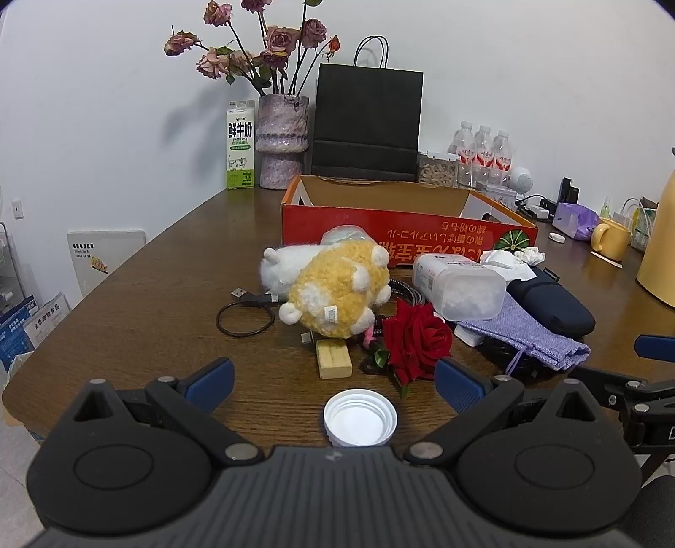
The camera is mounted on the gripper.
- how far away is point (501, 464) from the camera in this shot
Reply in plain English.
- Point (501, 464) sits 50 millimetres from the camera.
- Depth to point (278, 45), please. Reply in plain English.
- The depth of point (278, 45) is 516 millimetres.
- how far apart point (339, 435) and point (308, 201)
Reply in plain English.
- Point (308, 201) lies at a distance from point (339, 435) of about 445 millimetres.
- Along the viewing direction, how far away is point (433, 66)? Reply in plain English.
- In camera coordinates, point (433, 66) has a depth of 696 millimetres.
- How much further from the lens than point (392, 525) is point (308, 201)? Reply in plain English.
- The front-to-back separation from point (392, 525) back to point (308, 201) is 502 millimetres.
